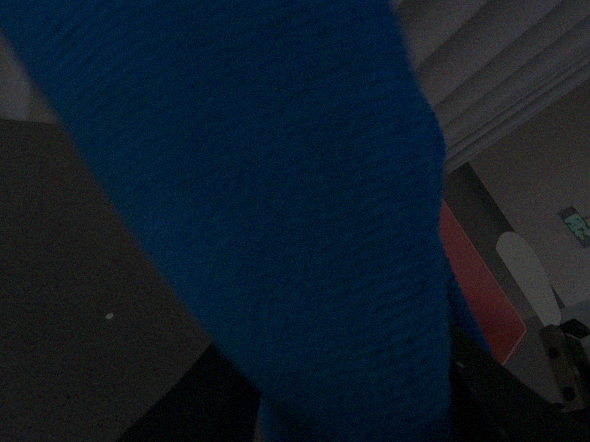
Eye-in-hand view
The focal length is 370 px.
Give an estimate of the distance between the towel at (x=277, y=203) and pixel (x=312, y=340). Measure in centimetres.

about 2.4 centimetres

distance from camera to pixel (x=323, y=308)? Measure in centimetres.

about 6.1 centimetres

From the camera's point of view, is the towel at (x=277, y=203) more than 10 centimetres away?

no

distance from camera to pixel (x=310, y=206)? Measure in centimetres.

about 6.0 centimetres

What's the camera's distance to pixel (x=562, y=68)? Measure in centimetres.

about 102.9 centimetres

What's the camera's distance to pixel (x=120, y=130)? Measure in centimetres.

about 6.2 centimetres

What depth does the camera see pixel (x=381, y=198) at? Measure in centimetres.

about 6.1 centimetres

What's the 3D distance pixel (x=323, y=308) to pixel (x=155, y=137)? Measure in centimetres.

about 4.0 centimetres

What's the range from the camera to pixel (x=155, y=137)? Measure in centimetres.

about 6.1 centimetres

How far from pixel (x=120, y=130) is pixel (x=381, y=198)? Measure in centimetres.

about 4.5 centimetres

